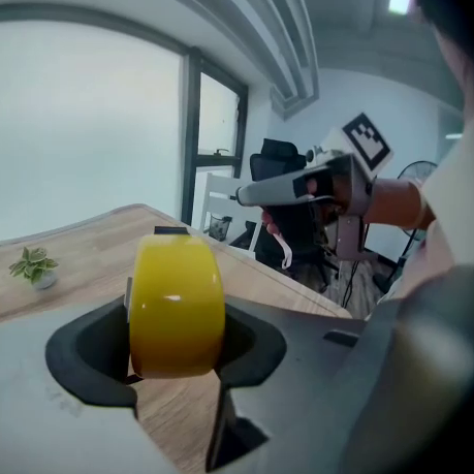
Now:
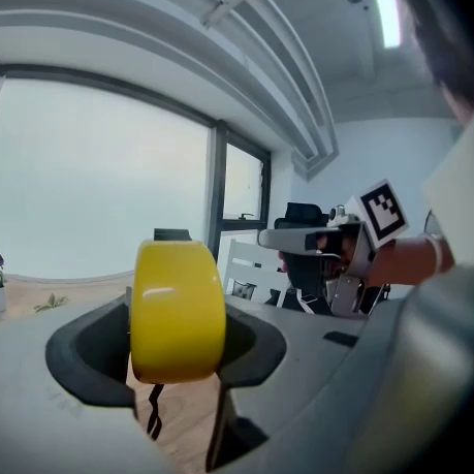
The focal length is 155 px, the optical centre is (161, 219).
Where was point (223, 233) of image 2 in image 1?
[199, 169]
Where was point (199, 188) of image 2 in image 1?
[172, 121]
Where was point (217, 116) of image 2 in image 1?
[191, 42]
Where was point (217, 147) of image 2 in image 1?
[190, 77]
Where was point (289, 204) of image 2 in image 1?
[265, 141]
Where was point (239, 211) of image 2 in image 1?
[214, 146]
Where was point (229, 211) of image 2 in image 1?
[204, 146]
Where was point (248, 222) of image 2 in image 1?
[223, 158]
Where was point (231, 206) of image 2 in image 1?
[206, 141]
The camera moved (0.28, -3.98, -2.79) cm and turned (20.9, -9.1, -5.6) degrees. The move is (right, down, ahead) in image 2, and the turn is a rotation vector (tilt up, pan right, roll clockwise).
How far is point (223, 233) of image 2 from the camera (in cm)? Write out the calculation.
Match in image 1: (199, 169)
Lens distortion: small
Without the rotation = (199, 169) rotated by (-20.9, 9.1, 5.6) degrees = (226, 231)
Shift in x = 226 - 223 = 3 px, too small to triangulate
Depth ≈ 134.3 cm
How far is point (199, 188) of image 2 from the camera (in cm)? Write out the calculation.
Match in image 1: (172, 121)
Lens distortion: too large to triangulate
Depth ≈ 121.2 cm
